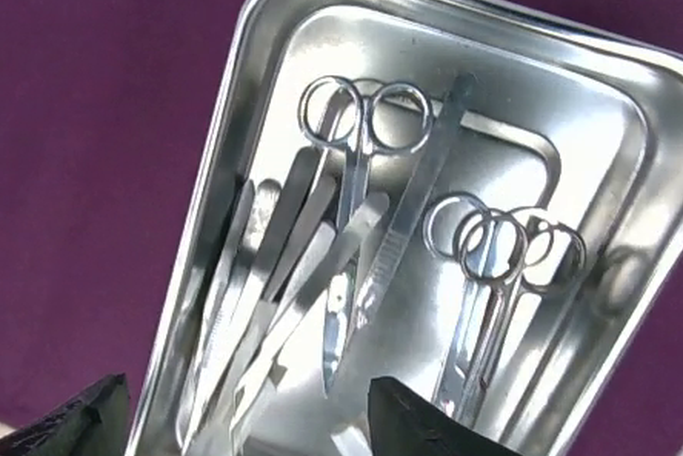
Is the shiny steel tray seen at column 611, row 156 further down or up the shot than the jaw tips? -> Up.
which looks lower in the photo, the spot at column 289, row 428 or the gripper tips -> The spot at column 289, row 428.
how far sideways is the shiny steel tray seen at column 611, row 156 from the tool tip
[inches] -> Right: 5.3 in.
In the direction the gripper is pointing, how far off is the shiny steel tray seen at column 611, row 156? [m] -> Around 0.104 m.
